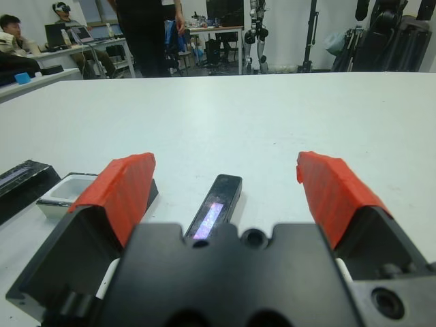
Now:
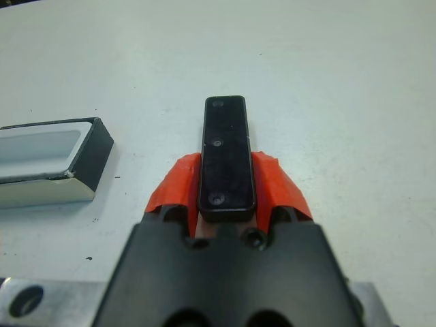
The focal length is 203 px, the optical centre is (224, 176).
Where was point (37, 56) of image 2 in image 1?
[128, 126]
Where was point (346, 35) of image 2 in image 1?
[348, 135]
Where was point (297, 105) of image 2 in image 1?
[285, 187]
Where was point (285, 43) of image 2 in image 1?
[296, 137]
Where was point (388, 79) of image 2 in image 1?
[369, 176]
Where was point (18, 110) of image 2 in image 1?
[109, 162]
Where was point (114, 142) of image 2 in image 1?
[158, 193]
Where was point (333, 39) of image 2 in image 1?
[336, 137]
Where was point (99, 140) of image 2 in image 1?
[149, 192]
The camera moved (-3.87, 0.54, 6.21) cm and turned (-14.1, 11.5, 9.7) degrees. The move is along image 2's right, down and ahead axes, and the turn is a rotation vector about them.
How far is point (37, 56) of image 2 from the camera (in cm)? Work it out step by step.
Same point in image 1: (128, 126)
Lens distortion: too large to triangulate
Estimated depth ≈ 23.4 cm
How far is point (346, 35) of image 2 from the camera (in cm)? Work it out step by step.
Same point in image 1: (348, 135)
Lens distortion: small
Without the rotation = (348, 135) rotated by (14.1, -11.5, -9.7) degrees = (294, 68)
Disparity in x = 294 - 346 = -52 px
Pixels from centre = 294 - 224 = 70 px
Depth = (focal length × move right - pixels from centre × move ahead) / disparity = (203 × (-3.87) - 70 × 6.21) / (-52) = (-785.61 - 434.7) / (-52) = -1220.31 / (-52) = 23.5 cm
